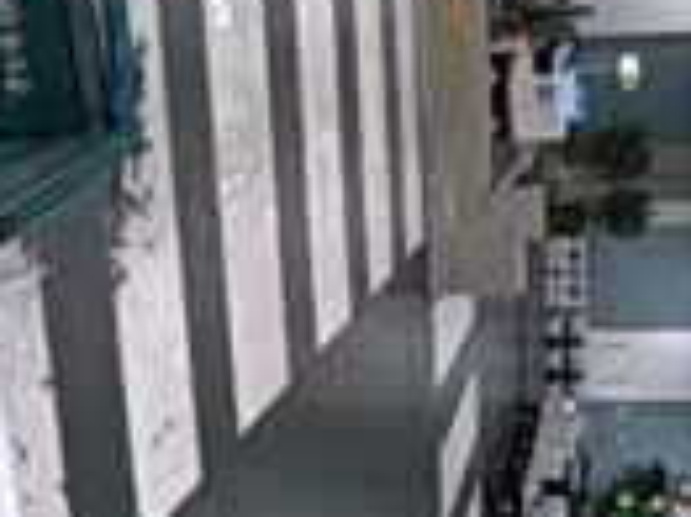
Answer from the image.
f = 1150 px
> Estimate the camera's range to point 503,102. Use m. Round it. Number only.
9.0
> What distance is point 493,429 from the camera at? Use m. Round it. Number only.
9.7
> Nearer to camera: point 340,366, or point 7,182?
point 7,182
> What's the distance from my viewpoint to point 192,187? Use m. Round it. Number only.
3.1
